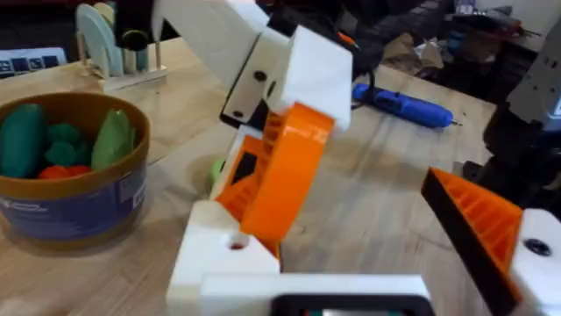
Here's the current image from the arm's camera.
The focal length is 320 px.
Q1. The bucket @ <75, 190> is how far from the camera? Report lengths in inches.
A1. 9.5 in

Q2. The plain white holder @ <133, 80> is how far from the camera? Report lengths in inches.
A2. 22.1 in

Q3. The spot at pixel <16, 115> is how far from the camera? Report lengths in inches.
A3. 11.3 in

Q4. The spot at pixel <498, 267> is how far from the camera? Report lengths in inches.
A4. 4.4 in

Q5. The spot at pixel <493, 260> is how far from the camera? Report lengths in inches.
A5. 4.5 in

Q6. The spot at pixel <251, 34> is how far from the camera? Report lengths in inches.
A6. 7.8 in

